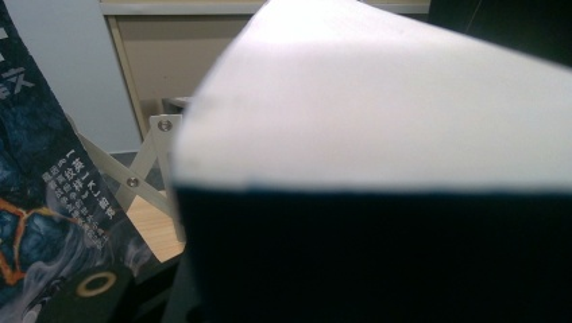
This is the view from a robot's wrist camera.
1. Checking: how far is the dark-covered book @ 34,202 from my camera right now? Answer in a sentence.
The camera's distance to the dark-covered book @ 34,202 comes out to 15.3 cm.
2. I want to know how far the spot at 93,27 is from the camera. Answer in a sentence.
From the lens, the spot at 93,27 is about 112.1 cm away.
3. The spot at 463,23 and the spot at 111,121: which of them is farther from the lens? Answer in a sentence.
Between the spot at 463,23 and the spot at 111,121, the one lying at greater depth is the spot at 111,121.
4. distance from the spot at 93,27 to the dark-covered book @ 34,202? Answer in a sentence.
Taking depth into account, the spot at 93,27 and the dark-covered book @ 34,202 are 126.7 cm apart.
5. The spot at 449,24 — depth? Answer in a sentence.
Seen from the camera, the spot at 449,24 lies at a depth of 117.3 cm.
